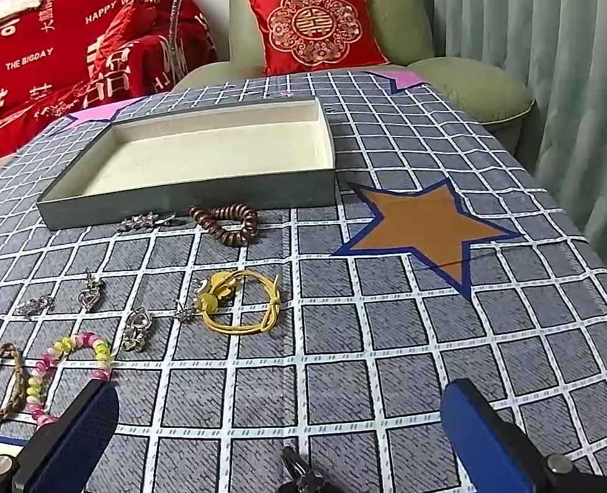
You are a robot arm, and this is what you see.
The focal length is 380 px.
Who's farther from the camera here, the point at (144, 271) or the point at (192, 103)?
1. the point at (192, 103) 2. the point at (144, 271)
1. the point at (192, 103)
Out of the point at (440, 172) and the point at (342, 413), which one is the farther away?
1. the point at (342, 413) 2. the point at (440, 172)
2. the point at (440, 172)
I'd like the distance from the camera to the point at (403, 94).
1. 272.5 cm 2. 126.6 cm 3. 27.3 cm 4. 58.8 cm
4. 58.8 cm
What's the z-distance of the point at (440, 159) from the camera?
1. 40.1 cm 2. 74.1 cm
1. 40.1 cm
